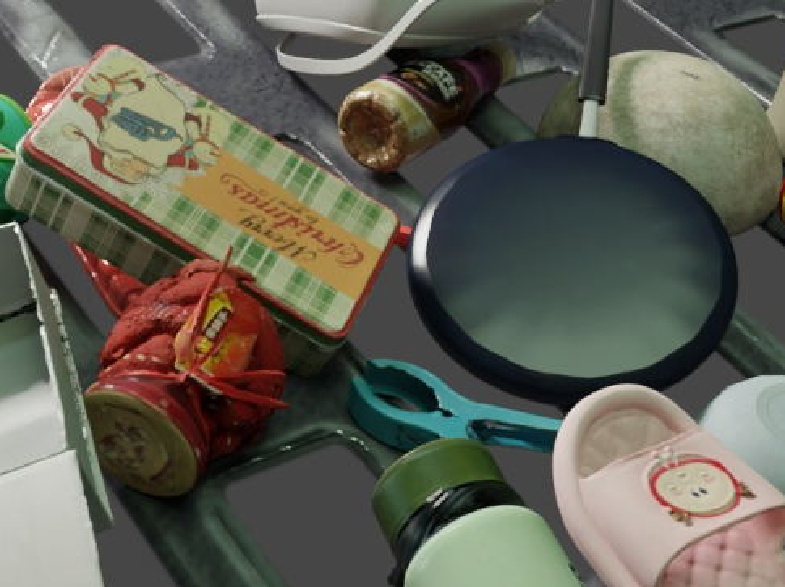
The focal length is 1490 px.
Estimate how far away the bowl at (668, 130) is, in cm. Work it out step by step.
Edge pixels: (560, 90), (778, 204)
Real span: about 17.2 cm
Span in pixels = sqrt((778 - 560)^2 + (204 - 90)^2) = 246 px
Depth = focal length * real span / span in pixels = 1490 * 17.2 / 246 = 104.2 cm
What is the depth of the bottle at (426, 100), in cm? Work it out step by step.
Edge pixels: (344, 148), (509, 47)
Real span: about 13.4 cm
Span in pixels = sqrt((509 - 344)^2 + (148 - 47)^2) = 193 px
Depth = focal length * real span / span in pixels = 1490 * 13.4 / 193 = 103.5 cm
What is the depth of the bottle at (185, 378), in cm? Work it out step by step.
Edge pixels: (101, 465), (276, 321)
Real span: about 11.4 cm
Span in pixels = sqrt((276 - 101)^2 + (465 - 321)^2) = 227 px
Depth = focal length * real span / span in pixels = 1490 * 11.4 / 227 = 74.8 cm
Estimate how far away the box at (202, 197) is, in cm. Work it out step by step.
Edge pixels: (32, 115), (361, 307)
Real span: about 21.4 cm
Span in pixels = sqrt((361 - 32)^2 + (307 - 115)^2) = 381 px
Depth = focal length * real span / span in pixels = 1490 * 21.4 / 381 = 83.7 cm
